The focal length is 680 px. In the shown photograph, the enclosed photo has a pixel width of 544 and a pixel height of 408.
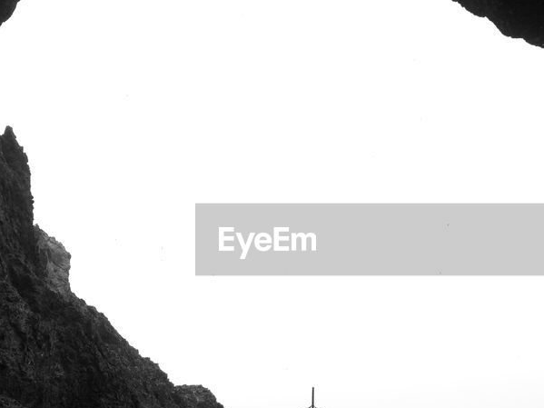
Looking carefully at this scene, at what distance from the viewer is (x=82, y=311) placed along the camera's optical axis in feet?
142

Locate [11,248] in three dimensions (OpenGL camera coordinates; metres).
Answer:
(-15.00, -2.68, -42.10)

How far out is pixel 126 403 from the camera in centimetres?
3930

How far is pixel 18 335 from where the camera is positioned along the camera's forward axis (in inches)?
1460

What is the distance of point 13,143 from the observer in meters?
47.0

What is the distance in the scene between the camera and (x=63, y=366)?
127 feet

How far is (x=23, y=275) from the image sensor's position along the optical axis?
135ft

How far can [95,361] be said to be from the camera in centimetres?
4030

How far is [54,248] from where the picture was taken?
58.1 meters

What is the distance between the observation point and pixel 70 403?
37651 mm
